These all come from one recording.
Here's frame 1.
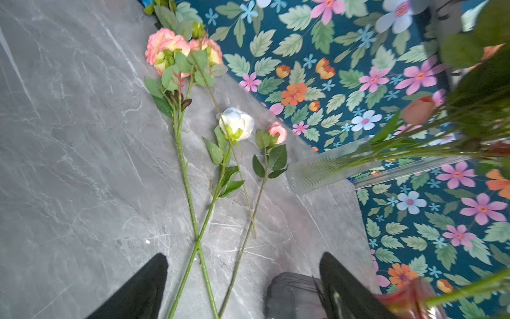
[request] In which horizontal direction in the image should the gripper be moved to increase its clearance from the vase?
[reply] Left
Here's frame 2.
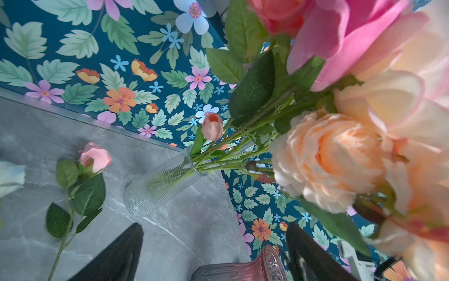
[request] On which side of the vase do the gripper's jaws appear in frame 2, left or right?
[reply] Right
